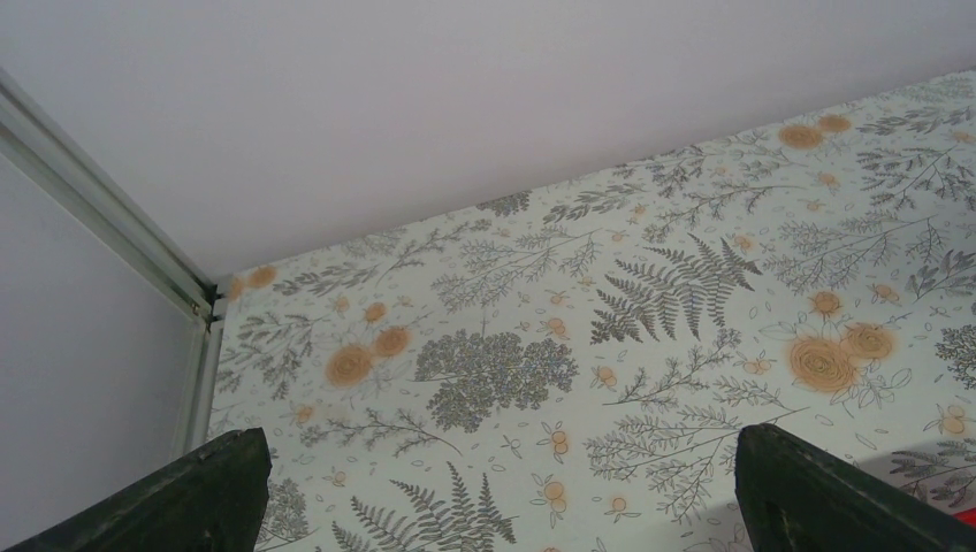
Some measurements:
The approach-axis offset between the TCP and the floral table covering located at [503, 367] is 0.257 m.
In the left-right direction, the floral table covering located at [503, 367] is displaced from the claw by 0.006 m to the right.
